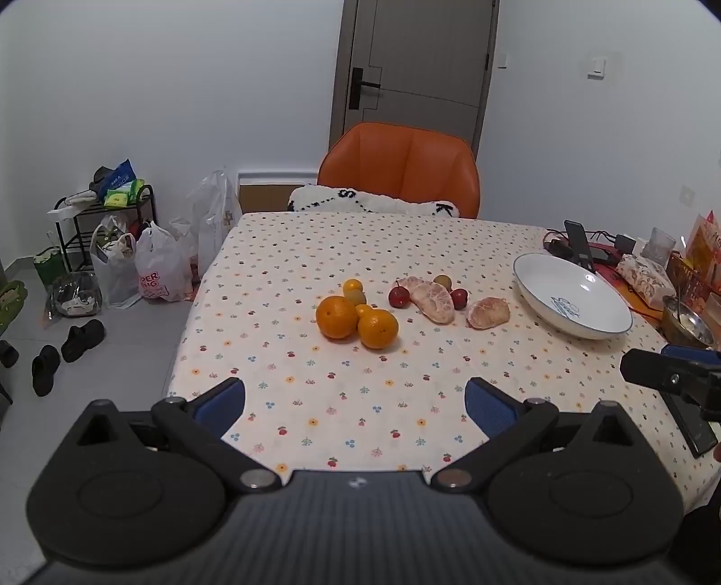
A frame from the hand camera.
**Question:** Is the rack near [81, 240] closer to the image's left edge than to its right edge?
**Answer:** yes

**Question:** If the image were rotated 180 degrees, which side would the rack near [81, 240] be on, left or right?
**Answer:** right

